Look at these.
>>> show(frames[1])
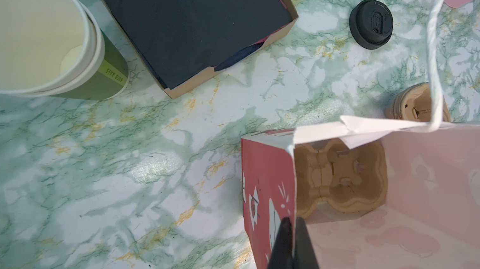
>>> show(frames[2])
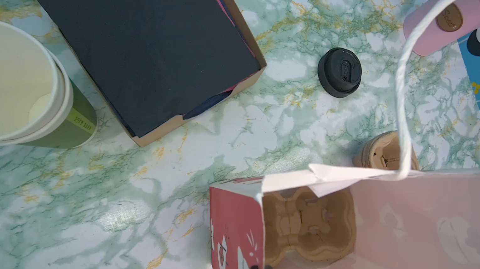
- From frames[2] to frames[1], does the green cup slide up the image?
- Yes
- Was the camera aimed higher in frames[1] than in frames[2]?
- No
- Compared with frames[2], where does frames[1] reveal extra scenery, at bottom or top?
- Bottom
